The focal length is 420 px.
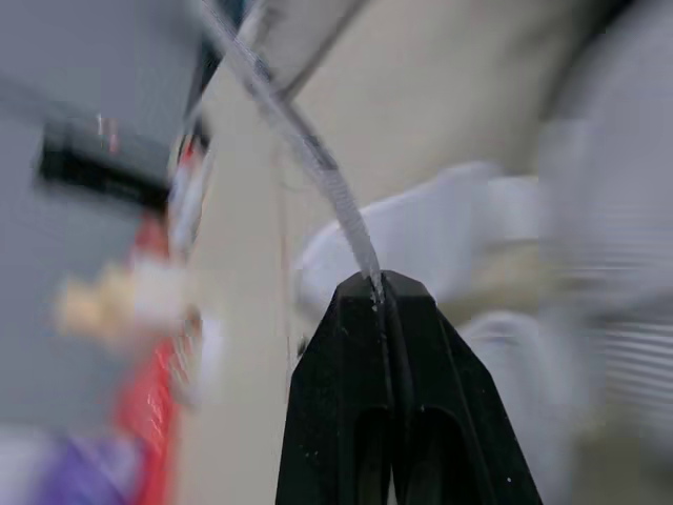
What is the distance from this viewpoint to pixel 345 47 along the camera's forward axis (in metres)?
0.317

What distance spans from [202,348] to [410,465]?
1.207 feet

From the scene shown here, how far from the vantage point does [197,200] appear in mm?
513

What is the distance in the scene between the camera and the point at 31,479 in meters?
0.347

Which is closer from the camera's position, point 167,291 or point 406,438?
point 406,438

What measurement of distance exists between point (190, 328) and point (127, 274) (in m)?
0.102

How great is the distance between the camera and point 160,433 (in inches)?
15.47

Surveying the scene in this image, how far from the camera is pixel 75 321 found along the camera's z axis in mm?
442

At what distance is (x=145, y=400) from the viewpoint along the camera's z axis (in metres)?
0.453

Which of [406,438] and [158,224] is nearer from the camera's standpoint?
[406,438]

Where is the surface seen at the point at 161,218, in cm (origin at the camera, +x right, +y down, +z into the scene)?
(-26.3, -5.4, 61.5)

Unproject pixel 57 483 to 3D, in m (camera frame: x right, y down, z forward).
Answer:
(-0.239, 0.194, 0.349)

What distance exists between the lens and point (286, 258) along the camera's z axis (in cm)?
30.9

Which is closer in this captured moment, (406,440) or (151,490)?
(406,440)

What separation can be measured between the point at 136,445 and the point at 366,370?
1.309 ft

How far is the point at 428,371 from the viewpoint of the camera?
0.206 feet

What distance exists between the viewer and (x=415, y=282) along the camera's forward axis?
0.084 metres

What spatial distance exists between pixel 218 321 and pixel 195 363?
2.08 inches

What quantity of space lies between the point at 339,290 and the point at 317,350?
0.054 feet

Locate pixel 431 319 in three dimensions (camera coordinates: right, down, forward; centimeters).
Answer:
(1.6, 1.1, 7.3)

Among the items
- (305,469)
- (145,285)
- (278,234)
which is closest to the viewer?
(305,469)

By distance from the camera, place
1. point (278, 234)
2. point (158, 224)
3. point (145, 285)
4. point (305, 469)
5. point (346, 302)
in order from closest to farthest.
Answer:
point (305, 469) < point (346, 302) < point (278, 234) < point (145, 285) < point (158, 224)

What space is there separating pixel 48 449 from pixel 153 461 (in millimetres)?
88
